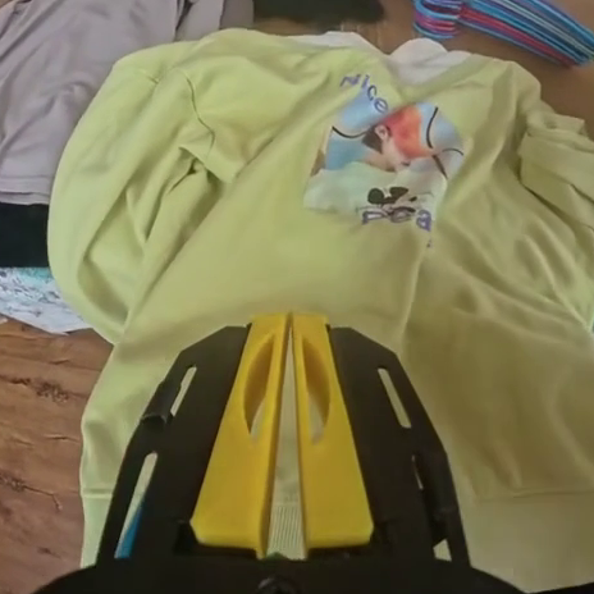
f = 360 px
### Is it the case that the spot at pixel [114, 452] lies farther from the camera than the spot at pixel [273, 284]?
No.

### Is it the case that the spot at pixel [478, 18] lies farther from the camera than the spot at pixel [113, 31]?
Yes.

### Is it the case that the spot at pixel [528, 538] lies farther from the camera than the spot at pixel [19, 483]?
No.

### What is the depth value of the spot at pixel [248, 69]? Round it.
0.30 m.

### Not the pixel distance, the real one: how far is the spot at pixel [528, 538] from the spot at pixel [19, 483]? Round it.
1.06 m.

